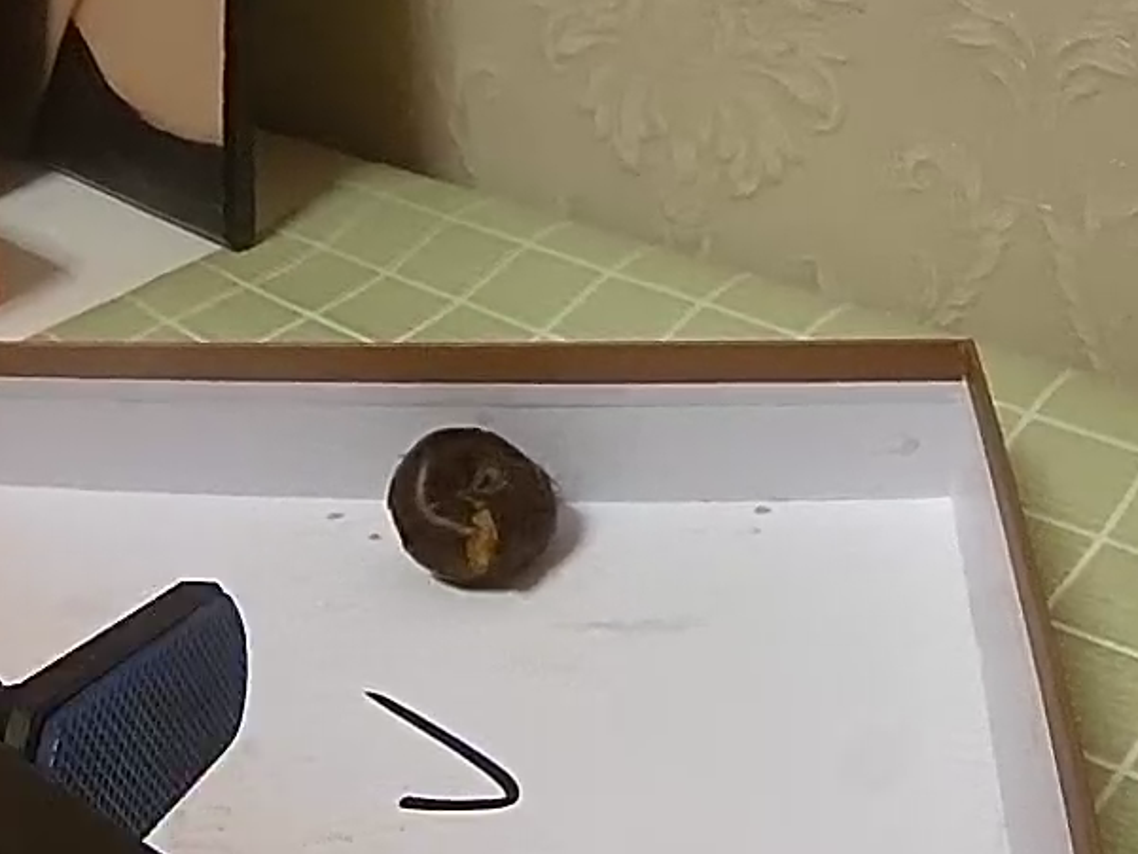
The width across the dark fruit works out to 1.6 in.
